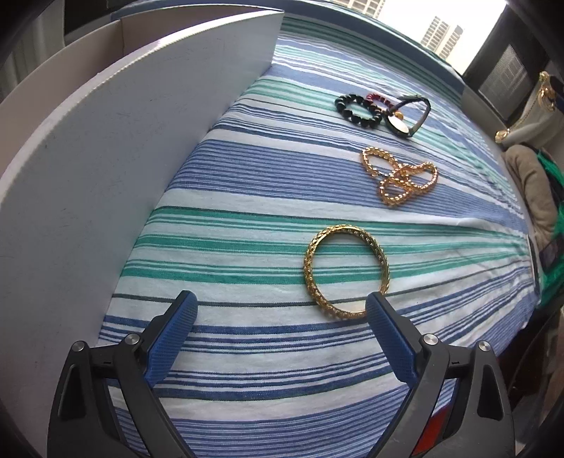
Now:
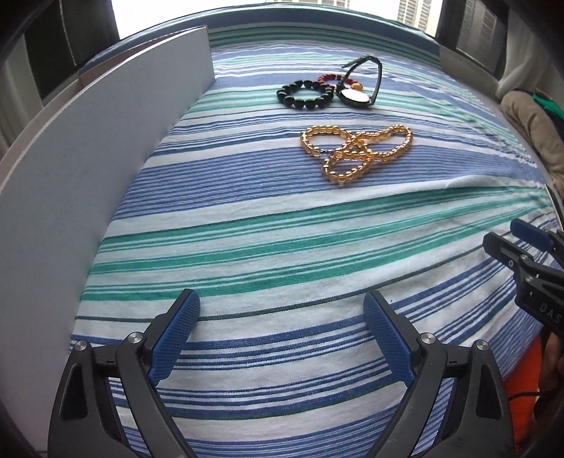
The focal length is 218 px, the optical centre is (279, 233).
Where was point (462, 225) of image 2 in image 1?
[462, 256]
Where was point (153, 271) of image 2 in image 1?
[231, 253]
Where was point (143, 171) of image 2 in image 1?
[208, 141]
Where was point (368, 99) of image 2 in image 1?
[408, 130]
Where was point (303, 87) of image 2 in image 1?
[355, 101]
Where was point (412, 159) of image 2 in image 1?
[435, 195]
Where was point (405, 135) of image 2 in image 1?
[432, 172]
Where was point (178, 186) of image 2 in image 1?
[253, 169]
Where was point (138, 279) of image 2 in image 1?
[211, 260]
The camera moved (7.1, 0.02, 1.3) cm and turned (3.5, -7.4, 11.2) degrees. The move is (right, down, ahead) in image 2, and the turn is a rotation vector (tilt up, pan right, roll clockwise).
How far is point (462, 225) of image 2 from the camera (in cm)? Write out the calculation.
Same point in image 1: (462, 256)
Lens distortion: too large to triangulate
Depth ~ 13.7 cm
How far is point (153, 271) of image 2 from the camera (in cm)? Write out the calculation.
Same point in image 1: (231, 253)
Lens distortion: too large to triangulate
Depth ~ 12.0 cm
